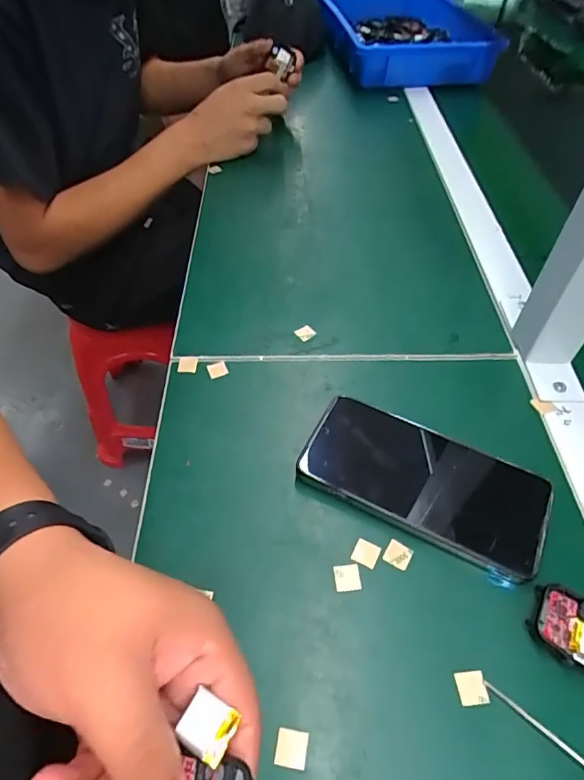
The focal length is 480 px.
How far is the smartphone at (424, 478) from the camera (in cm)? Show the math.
Opposite edges: (309, 438), (545, 536)
Real size across the line of sight ≈ 17.6 cm
Size in the image = √((545 − 309)² + (536 − 438)²) = 256 px
Distance from the camera = focal length × real size ÷ size in the image = 480 × 17.6 ÷ 256 = 33.0 cm
